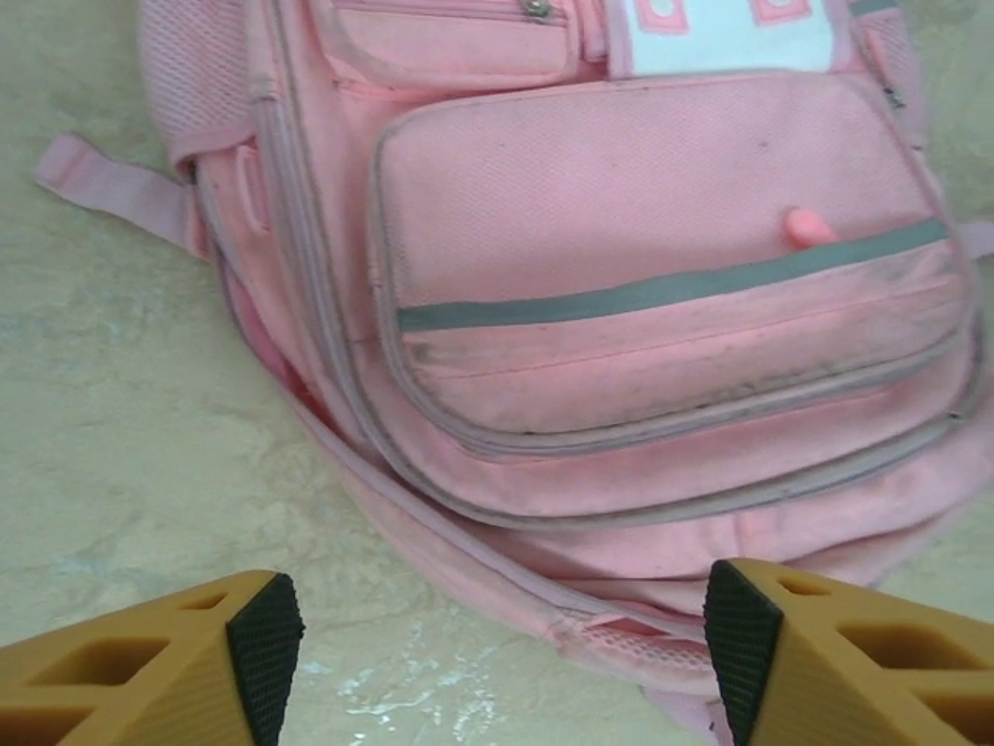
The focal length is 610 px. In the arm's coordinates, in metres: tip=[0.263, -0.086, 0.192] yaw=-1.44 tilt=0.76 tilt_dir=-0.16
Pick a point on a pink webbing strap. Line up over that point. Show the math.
Pink webbing strap: pixel (73, 170)
Where the gripper would land: (386, 552)
Error right in the image ≈ -0.146 m
Error up in the image ≈ 0.160 m
Image right, in the arm's axes = (cos(yaw), sin(yaw)) = (cos(-1.44), sin(-1.44)) = (0.130, -0.991)
Image up, in the arm's axes = (-sin(yaw), cos(yaw)) = (0.991, 0.130)
Move = error right * image right + error up * image up = -0.146 * (0.130, -0.991) + 0.160 * (0.991, 0.130) = (0.140, 0.165) m
New position = tip + move = (0.263, -0.086) + (0.140, 0.165) = (0.403, 0.079) m
Length of the move = sqrt(0.140^2 + 0.165^2) = 0.216 m
Lined up before moving (within 0.02 m)? 0.216 >= 0.02, so no
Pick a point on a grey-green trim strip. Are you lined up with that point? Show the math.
Grey-green trim strip: pixel (674, 288)
Where the gripper would land: (386, 552)
Error right in the image ≈ 0.090 m
Error up in the image ≈ 0.095 m
Image right, in the arm's axes = (cos(yaw), sin(yaw)) = (cos(-1.44), sin(-1.44)) = (0.130, -0.991)
Image up, in the arm's axes = (-sin(yaw), cos(yaw)) = (0.991, 0.130)
Move = error right * image right + error up * image up = 0.090 * (0.130, -0.991) + 0.095 * (0.991, 0.130) = (0.106, -0.077) m
New position = tip + move = (0.263, -0.086) + (0.106, -0.077) = (0.369, -0.163) m
Length of the move = sqrt(0.106^2 + (-0.077)^2) = 0.131 m
Lined up (within 0.02 m)? 0.131 >= 0.02, so no
